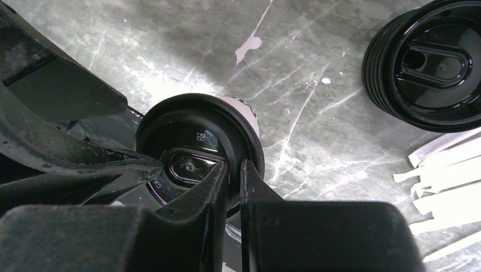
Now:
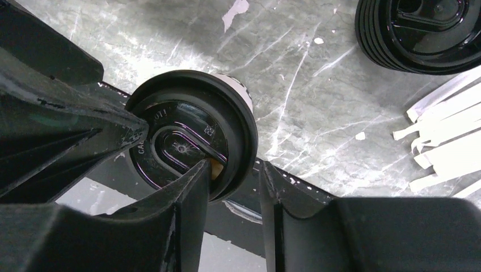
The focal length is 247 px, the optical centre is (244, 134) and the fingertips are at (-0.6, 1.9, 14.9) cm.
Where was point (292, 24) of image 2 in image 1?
[301, 63]
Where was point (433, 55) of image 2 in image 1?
[434, 110]
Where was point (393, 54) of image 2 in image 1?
[393, 107]
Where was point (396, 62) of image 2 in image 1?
[397, 113]
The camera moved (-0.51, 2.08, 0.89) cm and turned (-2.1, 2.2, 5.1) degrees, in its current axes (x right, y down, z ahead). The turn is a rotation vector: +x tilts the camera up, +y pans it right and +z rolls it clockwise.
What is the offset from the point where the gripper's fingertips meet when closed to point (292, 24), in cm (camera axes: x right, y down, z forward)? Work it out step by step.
Match in image 1: (301, 63)
Lens distortion: small
Corrected for the turn = (301, 63) rotated by (2.1, -2.2, -5.1) degrees = (285, 49)
Shift in y = 49 − 24 = 25 px
Pixels from centre = 49 − 134 = -85 px
Depth = (focal length × move down − pixels from centre × move ahead) / shift = (247 × 2.08 − (-85) × 0.89) / 25 = (513.76 − (-75.65)) / 25 = 589.41 / 25 = 23.6 cm
Right of the camera = (x − centre x) × depth / focal length = (292 − 244) × 23.6 / 247 = 4.6 cm
Down from the camera = (y − centre y) × depth / focal length = (24 − 134) × 23.6 / 247 = -10.5 cm
Offset = (right, down, depth) − fingertips = (4.6, -10.5, 23.6) − (-0.6, 1.9, 14.9) = (5.2, -12.4, 8.7) cm
Between the fingers? no
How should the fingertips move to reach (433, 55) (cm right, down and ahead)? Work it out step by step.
Match in image 1: (434, 110)
Lens distortion: small
Corrected for the turn = (434, 110) rotated by (2.1, -2.2, -5.1) degrees = (417, 86)
Shift in y = 86 − 55 = 31 px
Pixels from centre = 86 − 134 = -48 px
Depth = (focal length × move down − pixels from centre × move ahead) / shift = (247 × 2.08 − (-48) × 0.89) / 31 = (513.76 − (-42.72)) / 31 = 556.48 / 31 = 18.0 cm
Right of the camera ≈ 14.0 cm
Down from the camera ≈ -5.8 cm
Offset = (right, down, depth) − fingertips = (14.0, -5.8, 18.0) − (-0.6, 1.9, 14.9) = (14.6, -7.7, 3.1) cm
Between the fingers? no
